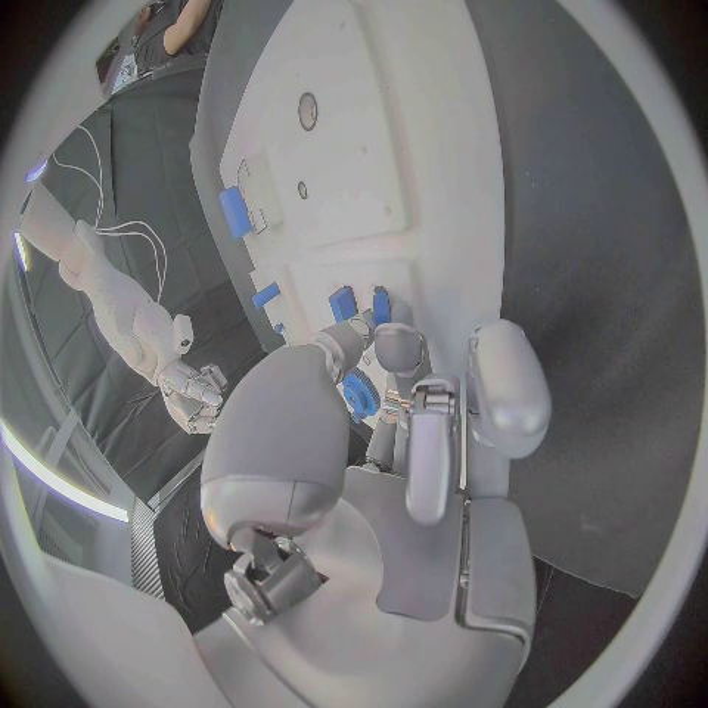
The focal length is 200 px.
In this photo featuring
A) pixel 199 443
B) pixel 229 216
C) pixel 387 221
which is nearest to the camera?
pixel 387 221

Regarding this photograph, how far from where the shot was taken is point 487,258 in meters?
0.080

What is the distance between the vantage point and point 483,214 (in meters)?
0.072

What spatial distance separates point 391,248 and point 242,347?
1287 millimetres

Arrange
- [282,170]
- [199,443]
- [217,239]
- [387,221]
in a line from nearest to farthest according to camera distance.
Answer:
[387,221] → [282,170] → [217,239] → [199,443]

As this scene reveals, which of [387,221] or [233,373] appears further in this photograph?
[233,373]

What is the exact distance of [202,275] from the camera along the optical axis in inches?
36.07

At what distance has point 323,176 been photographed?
0.391 ft

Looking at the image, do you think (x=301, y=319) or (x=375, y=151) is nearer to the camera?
(x=375, y=151)

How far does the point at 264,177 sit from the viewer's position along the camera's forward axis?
0.165m

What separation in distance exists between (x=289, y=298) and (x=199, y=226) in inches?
44.51

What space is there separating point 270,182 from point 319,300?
11.7cm

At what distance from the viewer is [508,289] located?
0.082m

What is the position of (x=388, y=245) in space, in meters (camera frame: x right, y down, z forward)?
(0.019, -0.055, 0.117)

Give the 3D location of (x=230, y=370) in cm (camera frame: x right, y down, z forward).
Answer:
(-79.9, 7.6, 112.0)

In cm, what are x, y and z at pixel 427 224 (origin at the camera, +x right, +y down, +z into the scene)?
(3.6, -5.5, 9.3)

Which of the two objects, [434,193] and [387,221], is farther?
[387,221]

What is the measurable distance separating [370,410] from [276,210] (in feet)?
0.679

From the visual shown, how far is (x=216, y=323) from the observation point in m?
1.013

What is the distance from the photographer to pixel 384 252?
12.2 centimetres

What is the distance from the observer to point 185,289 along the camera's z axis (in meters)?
0.856

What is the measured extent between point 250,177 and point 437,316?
0.217 meters

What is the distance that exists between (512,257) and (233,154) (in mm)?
348
